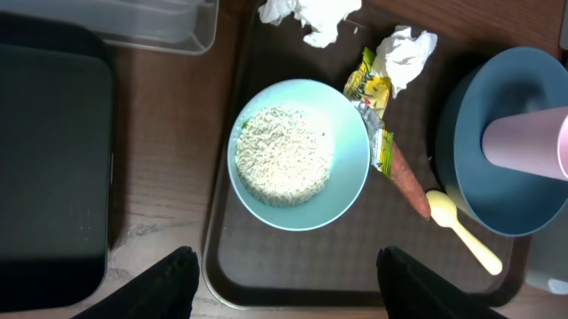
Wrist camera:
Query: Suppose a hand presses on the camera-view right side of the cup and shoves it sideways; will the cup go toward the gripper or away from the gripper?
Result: Toward the gripper.
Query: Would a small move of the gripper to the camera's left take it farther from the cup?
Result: Yes.
